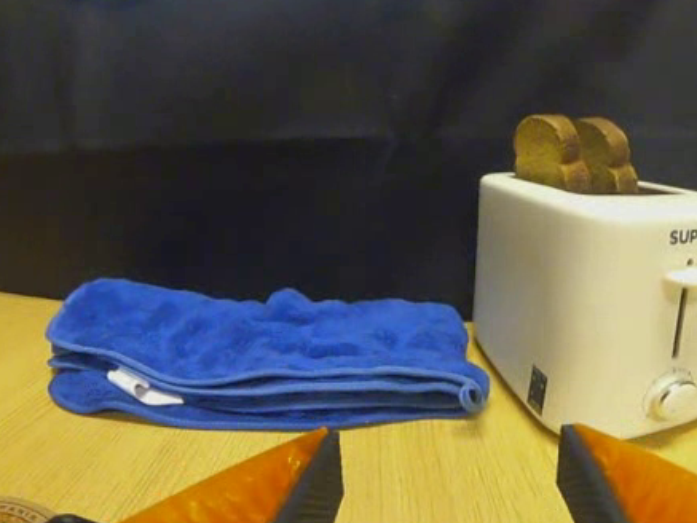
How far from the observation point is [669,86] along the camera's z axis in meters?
0.42

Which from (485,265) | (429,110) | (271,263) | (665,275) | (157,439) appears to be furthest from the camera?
(271,263)

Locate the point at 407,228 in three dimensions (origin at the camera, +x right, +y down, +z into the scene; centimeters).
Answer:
(5.2, -3.3, 45.3)

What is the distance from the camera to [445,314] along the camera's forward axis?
0.43 meters

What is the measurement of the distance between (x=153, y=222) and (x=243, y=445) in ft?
0.86

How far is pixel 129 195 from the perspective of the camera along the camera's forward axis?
445mm

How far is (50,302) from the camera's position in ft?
1.62

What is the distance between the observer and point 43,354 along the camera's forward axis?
37.9 cm

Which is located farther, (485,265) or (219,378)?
(485,265)

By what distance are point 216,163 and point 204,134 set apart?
3.0 cm

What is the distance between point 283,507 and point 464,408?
224 millimetres

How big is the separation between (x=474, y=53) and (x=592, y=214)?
256 millimetres

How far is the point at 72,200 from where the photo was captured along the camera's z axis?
1.478ft

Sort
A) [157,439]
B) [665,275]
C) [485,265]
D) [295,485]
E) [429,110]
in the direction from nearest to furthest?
1. [295,485]
2. [665,275]
3. [157,439]
4. [485,265]
5. [429,110]

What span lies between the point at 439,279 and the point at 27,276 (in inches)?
17.46

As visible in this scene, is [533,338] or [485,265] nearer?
[533,338]

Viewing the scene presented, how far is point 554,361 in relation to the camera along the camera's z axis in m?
0.27

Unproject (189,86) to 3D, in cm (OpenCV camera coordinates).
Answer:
(-14.6, -16.7, 41.1)

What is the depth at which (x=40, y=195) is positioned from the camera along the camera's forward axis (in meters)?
0.45

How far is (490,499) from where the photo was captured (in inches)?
8.97

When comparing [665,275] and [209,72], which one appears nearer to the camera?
[665,275]

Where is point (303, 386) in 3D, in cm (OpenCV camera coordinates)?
(-2.9, 8.6, 30.3)

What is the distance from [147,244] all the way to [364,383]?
27.0 cm
